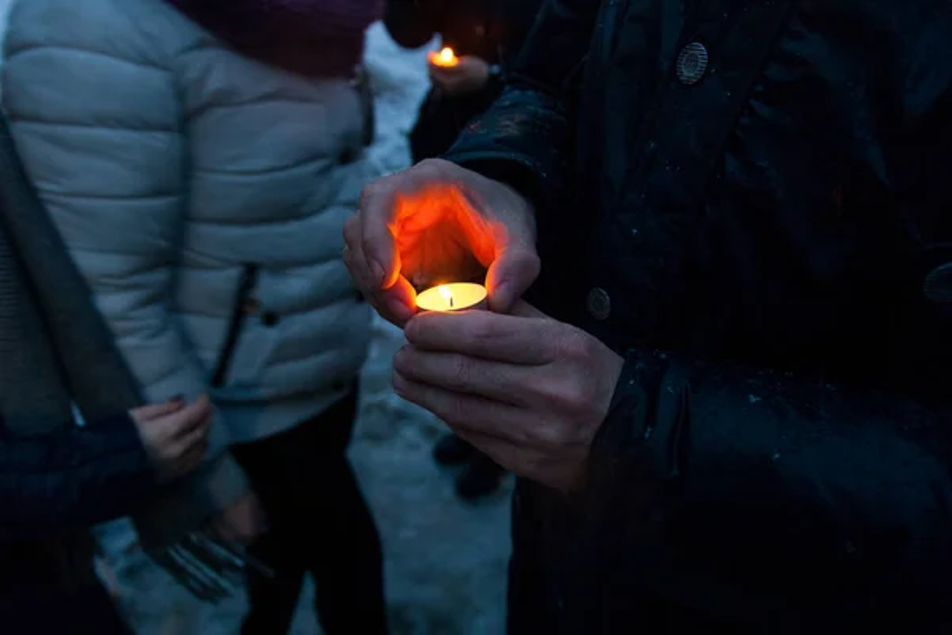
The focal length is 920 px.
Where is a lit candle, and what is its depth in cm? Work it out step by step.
Position in the image: (452, 297)
Edge pixels: (418, 300), (487, 294)
Size in the image = sqrt((487 - 418)^2 + (300 - 294)^2) = 69 px
True size ≈ 4.1 cm
Distance = focal length * true size / size in the image = 920 * 4.1 / 69 = 54.7 cm
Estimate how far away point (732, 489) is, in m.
0.447
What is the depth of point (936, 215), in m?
0.445
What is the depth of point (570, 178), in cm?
64.2
